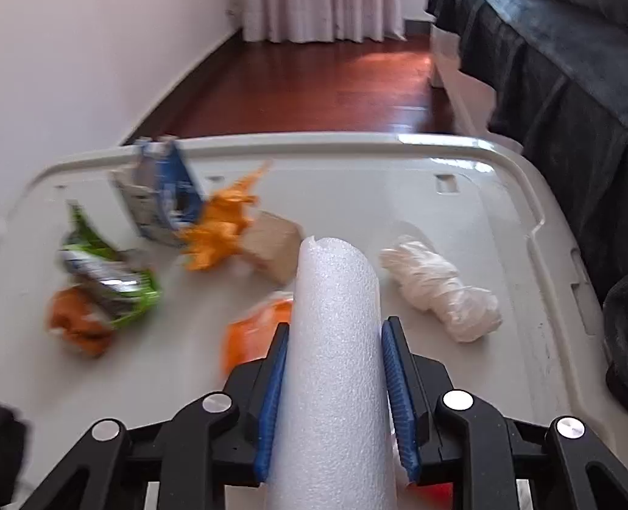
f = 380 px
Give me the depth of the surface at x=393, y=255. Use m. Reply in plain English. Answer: The distance between the lens and the surface at x=393, y=255 is 0.250 m.
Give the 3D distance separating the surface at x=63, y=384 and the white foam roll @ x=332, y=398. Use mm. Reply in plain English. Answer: The estimated distance from the white foam roll @ x=332, y=398 to the surface at x=63, y=384 is 244 mm.
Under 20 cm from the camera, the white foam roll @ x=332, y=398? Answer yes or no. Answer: yes
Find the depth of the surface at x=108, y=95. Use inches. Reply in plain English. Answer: Along the camera's viewing axis, the surface at x=108, y=95 is 34.6 in out.
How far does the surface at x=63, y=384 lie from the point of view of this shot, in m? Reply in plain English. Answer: From the viewpoint of this photo, the surface at x=63, y=384 is 0.223 m away.
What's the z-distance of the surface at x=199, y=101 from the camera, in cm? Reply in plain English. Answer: The surface at x=199, y=101 is at a depth of 133.2 cm.
